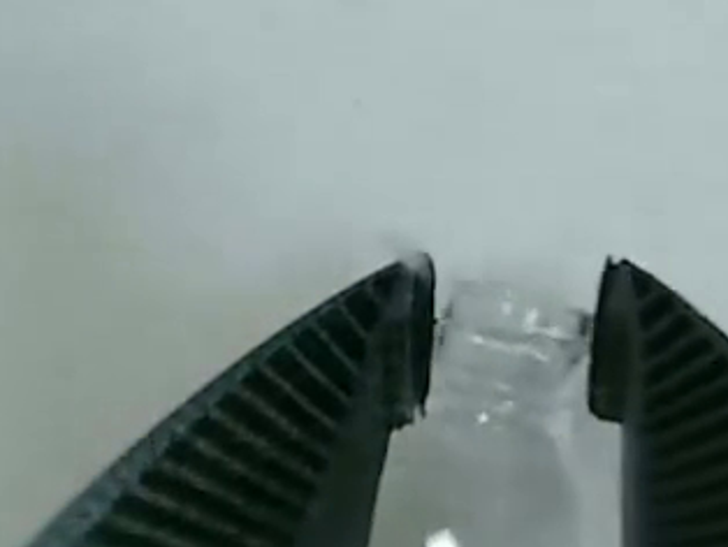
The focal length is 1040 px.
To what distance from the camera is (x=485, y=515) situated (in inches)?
6.20

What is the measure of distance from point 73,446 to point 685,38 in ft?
0.387

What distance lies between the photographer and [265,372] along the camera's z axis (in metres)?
0.115

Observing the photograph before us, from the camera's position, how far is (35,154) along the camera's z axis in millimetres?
188

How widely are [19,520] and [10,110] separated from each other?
0.069 meters

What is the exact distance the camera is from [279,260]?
0.555 ft

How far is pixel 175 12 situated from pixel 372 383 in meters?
0.088

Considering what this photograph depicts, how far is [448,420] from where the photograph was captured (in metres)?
0.160

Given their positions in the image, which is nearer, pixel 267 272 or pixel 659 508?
pixel 659 508

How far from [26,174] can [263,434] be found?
0.099 metres

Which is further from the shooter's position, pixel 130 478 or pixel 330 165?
pixel 330 165

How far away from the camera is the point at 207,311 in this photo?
173 mm

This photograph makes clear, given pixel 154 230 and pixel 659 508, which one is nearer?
pixel 659 508

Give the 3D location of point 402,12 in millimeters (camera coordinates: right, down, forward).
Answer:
(6, -42, 166)

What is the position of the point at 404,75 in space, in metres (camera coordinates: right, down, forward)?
(0.006, -0.031, 0.165)

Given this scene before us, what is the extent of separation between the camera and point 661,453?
103mm

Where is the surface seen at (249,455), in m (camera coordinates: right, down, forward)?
(-0.011, 0.018, 0.106)

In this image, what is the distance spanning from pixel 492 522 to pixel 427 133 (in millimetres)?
60

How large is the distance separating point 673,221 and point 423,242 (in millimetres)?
39

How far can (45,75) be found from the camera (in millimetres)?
188

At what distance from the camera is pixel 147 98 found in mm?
179
